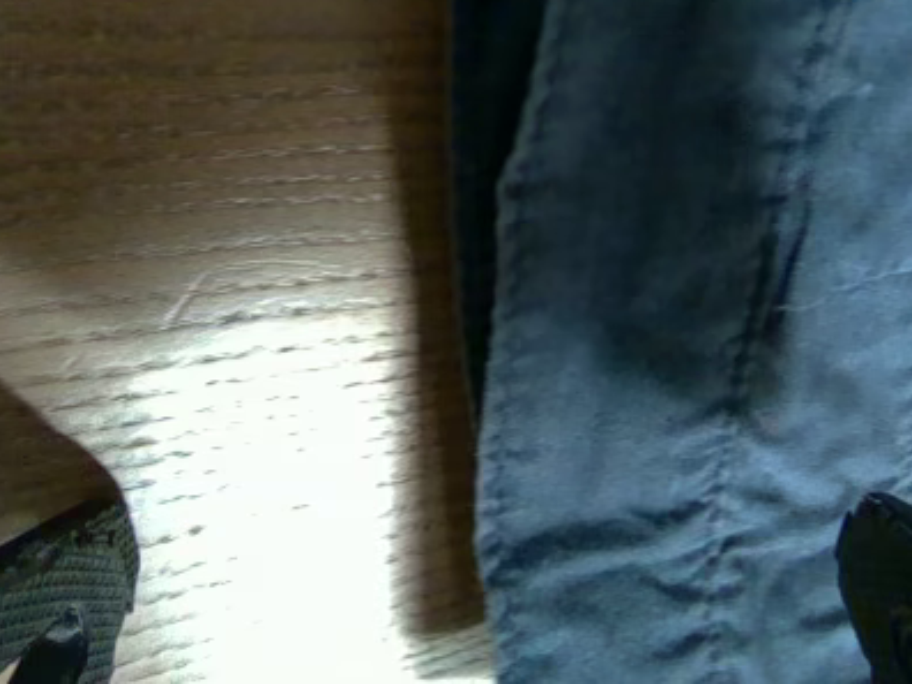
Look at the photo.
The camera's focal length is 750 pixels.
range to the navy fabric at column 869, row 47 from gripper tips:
0.087m
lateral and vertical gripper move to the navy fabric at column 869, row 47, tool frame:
0.056m right, 0.054m up
